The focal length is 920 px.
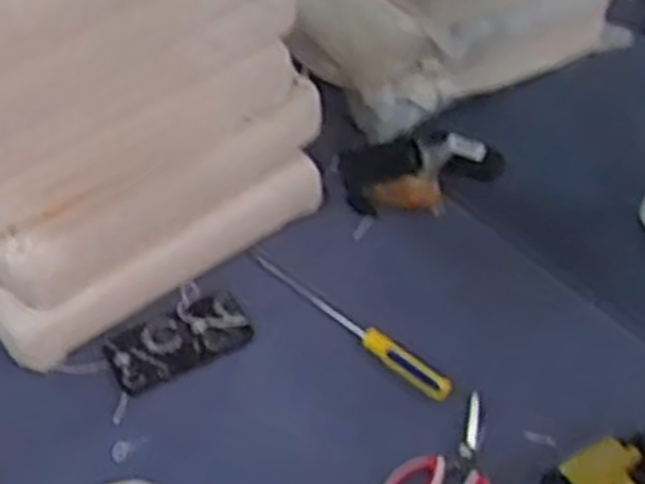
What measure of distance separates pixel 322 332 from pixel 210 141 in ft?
0.861

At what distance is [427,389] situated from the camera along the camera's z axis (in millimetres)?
1037

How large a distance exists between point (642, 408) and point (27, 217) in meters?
0.736

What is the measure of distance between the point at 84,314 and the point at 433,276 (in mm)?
434

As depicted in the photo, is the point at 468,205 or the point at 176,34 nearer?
the point at 176,34

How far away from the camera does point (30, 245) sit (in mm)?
966

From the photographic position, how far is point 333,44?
1.305m

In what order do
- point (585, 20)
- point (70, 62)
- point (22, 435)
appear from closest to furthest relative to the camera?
point (70, 62)
point (22, 435)
point (585, 20)

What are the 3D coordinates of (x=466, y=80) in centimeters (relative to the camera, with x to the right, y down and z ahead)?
(20.9, -23.3, 133.3)

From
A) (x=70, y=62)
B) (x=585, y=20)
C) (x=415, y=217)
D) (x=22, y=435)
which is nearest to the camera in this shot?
(x=70, y=62)

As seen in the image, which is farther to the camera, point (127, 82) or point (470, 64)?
point (470, 64)

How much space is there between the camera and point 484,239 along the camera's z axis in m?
1.216

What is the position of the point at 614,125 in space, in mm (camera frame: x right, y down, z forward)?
(476, -190, 1502)

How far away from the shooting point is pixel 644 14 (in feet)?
4.816

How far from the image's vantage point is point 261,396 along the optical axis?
1035mm

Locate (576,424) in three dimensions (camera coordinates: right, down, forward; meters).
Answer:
(0.301, 0.217, 1.095)

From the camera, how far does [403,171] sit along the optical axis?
1234 millimetres

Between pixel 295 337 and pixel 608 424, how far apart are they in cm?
38.1

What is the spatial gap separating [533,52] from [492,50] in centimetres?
8.9

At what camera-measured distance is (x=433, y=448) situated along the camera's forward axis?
0.989 meters

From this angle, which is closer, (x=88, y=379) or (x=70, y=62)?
(x=70, y=62)

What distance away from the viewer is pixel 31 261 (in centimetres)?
96.8

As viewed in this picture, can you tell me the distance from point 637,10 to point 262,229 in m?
0.715
